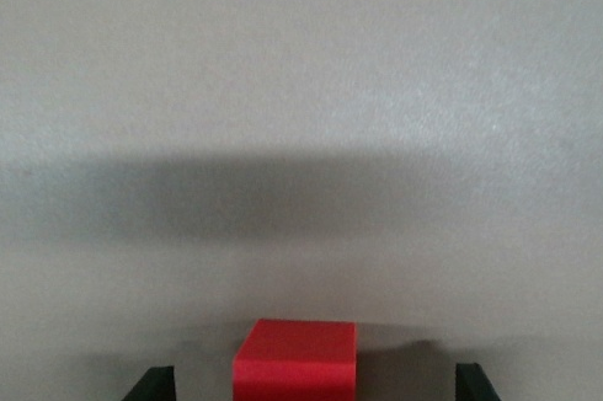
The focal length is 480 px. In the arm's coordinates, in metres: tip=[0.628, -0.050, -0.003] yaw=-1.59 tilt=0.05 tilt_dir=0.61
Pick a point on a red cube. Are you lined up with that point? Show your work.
Red cube: at (295, 395)
Going straight down, the gripper lands at: (316, 373)
Error right in the image ≈ -0.002 m
Error up in the image ≈ 0.009 m, after correcting for the viewing angle (in raw pixels, the point is below the landing spot)
Image right, in the arm's axes = (cos(yaw), sin(yaw)) = (cos(-1.59), sin(-1.59)) = (-0.019, -1.000)
Image up, in the arm's axes = (-sin(yaw), cos(yaw)) = (1.000, -0.019)
Move = error right · image right + error up · image up = -0.002 · (-0.019, -1.000) + 0.009 · (1.000, -0.019) = (0.009, 0.002) m
Target = tip + move = (0.628, -0.050) + (0.009, 0.002) = (0.637, -0.048) m
Distance to move = √(0.009² + 0.002²) = 0.009 m
Lined up (within 0.02 m)? 0.009 < 0.02, so yes
